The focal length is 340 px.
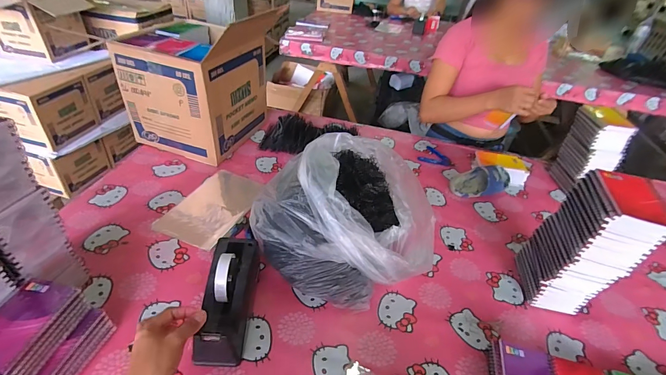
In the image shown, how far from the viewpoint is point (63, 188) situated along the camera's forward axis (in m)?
1.97

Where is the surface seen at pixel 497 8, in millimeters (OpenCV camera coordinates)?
(588, -640, 1213)

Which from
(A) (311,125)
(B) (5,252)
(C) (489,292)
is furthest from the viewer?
(A) (311,125)

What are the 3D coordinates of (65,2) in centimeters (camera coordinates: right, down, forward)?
(-153.9, -106.1, 194.3)

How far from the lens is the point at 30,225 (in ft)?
1.75

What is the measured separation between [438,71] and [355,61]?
1.12 m

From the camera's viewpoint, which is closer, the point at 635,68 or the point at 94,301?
the point at 94,301

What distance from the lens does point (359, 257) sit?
0.64 m

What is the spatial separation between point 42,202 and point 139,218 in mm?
276

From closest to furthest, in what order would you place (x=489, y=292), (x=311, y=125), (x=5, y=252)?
(x=5, y=252) → (x=489, y=292) → (x=311, y=125)

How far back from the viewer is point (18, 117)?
1.68 meters

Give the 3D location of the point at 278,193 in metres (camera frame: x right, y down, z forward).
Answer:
(-0.107, 0.012, 0.663)

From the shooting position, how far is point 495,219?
921 millimetres

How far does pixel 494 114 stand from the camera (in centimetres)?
102.8

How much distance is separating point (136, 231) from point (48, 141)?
1.49m

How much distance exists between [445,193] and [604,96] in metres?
1.66

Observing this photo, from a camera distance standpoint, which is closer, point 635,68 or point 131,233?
point 131,233

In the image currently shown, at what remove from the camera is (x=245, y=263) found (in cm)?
62.0

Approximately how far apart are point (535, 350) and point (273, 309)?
484 mm

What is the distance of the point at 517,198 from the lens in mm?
1015

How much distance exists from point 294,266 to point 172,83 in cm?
58.0

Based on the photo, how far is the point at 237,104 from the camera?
1.01m

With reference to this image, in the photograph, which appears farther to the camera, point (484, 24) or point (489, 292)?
point (484, 24)
